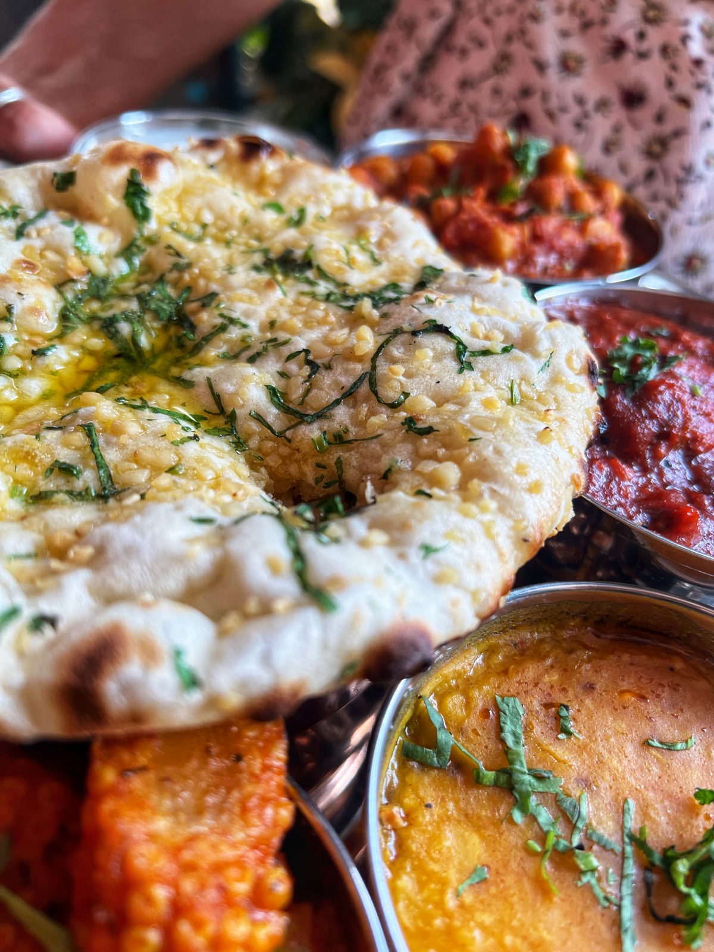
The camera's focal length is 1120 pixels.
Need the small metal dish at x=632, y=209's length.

10.0 cm

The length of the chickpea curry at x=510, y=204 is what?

8.7 cm

